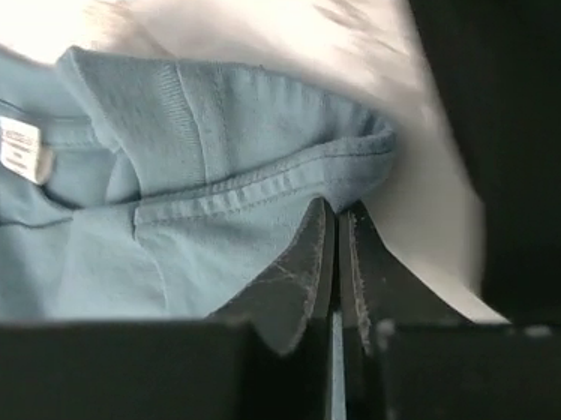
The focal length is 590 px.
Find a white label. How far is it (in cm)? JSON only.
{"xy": [24, 156], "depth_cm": 21.0}
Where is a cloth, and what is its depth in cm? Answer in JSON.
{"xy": [191, 167], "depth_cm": 17.0}
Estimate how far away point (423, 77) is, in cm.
13.9
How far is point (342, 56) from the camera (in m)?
0.149
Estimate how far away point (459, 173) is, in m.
0.138
